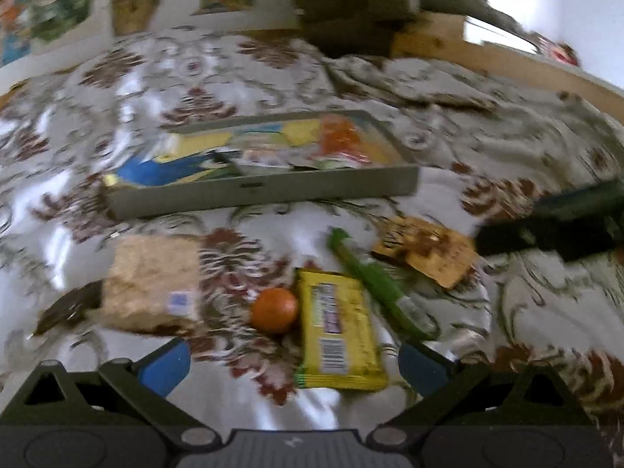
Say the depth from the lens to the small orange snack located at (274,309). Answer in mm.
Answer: Roughly 227 millimeters.
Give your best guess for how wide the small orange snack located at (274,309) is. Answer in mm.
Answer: 34 millimeters, roughly.
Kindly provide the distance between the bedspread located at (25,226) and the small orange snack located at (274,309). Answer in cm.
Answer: It's about 30.0 centimeters.
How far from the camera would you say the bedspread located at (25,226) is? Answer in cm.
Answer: 27.1 centimeters.
